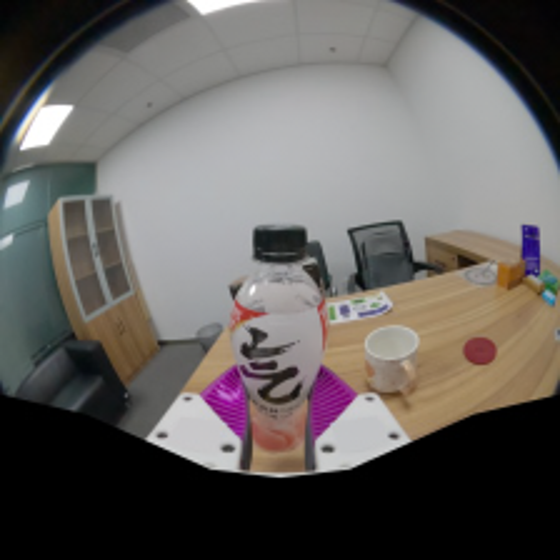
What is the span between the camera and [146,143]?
162.6cm

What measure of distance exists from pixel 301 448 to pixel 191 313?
6.785 ft

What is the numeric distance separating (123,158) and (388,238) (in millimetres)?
2738

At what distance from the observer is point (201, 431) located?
0.066m

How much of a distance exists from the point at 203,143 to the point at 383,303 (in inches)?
75.76

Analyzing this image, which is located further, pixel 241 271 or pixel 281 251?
pixel 241 271

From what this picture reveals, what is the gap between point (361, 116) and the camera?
1.392 metres

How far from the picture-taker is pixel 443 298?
1.663ft

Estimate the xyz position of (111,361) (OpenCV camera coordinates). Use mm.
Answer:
(-1534, 744, 1411)

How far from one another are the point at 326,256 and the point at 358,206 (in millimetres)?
501

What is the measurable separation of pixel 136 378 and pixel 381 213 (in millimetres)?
2705

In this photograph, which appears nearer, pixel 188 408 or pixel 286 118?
pixel 188 408

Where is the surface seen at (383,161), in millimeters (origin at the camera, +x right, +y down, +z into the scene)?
(869, -992, 1491)

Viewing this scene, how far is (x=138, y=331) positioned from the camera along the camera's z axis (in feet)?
6.253

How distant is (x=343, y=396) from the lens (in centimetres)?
9.7

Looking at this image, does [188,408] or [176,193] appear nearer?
[188,408]

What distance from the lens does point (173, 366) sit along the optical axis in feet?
5.852

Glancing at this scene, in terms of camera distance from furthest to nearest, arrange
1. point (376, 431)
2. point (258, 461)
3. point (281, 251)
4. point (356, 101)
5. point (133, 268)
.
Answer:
point (133, 268) → point (356, 101) → point (258, 461) → point (281, 251) → point (376, 431)

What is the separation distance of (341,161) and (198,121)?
137.0cm

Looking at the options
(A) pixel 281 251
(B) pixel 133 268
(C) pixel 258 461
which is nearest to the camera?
(A) pixel 281 251

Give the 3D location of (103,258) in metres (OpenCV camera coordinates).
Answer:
(-1.723, -0.200, 1.594)

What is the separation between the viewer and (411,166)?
145.9 centimetres

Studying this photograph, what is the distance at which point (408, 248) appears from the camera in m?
1.244
